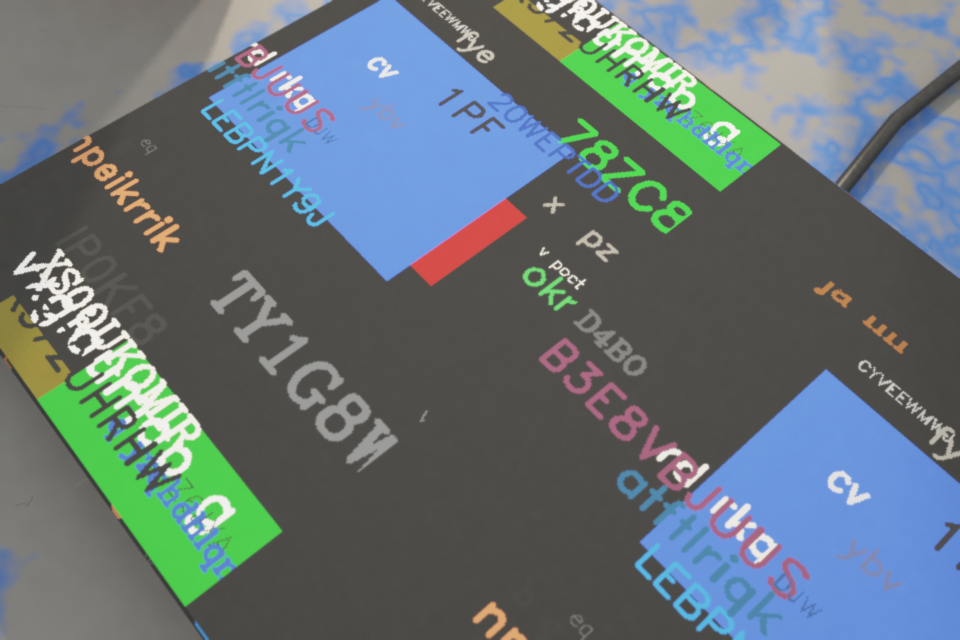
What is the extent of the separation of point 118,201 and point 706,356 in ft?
0.435

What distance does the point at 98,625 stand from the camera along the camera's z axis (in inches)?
7.61

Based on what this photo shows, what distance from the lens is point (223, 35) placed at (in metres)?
0.277

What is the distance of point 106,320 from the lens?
0.197m

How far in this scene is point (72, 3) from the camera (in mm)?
282

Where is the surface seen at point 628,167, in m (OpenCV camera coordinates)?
(0.034, -0.035, 0.221)

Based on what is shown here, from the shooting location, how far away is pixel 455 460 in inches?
7.24

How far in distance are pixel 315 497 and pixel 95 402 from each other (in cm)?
4.9

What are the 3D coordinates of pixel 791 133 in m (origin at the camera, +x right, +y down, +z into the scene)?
(0.086, -0.051, 0.264)

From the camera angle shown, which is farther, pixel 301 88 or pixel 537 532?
pixel 301 88

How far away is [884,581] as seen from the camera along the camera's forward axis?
0.174 metres

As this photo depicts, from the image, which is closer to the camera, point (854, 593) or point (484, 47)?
point (854, 593)

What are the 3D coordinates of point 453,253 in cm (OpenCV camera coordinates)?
(-0.6, -1.4, 20.8)

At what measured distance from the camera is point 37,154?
25.3 cm

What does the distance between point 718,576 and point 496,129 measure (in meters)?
0.113

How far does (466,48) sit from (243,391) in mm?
105

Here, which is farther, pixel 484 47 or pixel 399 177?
pixel 484 47

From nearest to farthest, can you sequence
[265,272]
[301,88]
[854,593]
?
[854,593] → [265,272] → [301,88]

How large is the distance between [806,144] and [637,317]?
0.314 feet

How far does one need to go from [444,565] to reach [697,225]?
94 mm

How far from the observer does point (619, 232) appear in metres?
0.212

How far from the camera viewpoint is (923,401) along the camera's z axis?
0.193 meters

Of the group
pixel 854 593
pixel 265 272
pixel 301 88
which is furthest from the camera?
pixel 301 88
